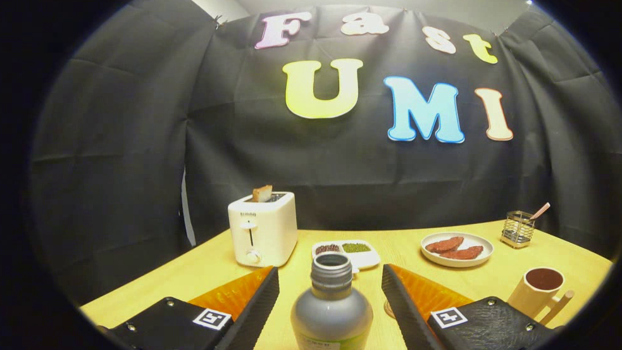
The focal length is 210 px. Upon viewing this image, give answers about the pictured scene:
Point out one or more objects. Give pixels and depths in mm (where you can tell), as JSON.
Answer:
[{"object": "bottle", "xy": [332, 321], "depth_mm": 102}, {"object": "table", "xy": [490, 281], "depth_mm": 230}, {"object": "small white dish", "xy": [346, 251]}, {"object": "wire holder", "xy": [518, 228]}, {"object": "white toaster", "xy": [263, 228], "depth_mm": 364}, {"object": "cup", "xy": [540, 290]}]

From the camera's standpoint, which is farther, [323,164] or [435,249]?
[323,164]

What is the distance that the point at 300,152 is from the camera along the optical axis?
684 millimetres

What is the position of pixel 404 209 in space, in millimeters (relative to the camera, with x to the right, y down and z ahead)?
(316, 135, 650)

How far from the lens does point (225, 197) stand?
0.711 metres

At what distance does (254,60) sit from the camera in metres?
0.709

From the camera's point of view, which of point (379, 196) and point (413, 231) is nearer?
point (413, 231)

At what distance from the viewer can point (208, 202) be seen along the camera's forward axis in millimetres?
720

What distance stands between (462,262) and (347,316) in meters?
0.355

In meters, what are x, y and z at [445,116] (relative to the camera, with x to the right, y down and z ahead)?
(0.493, -0.262, 0.633)

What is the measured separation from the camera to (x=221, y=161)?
71.1 cm

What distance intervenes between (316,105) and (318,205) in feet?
1.279

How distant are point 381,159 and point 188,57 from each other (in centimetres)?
95.4

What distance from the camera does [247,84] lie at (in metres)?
0.704

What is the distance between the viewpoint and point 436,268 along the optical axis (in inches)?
12.98

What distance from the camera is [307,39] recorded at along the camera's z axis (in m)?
0.695

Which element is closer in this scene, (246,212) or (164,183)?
(246,212)

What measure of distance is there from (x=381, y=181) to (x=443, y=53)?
2.432 feet
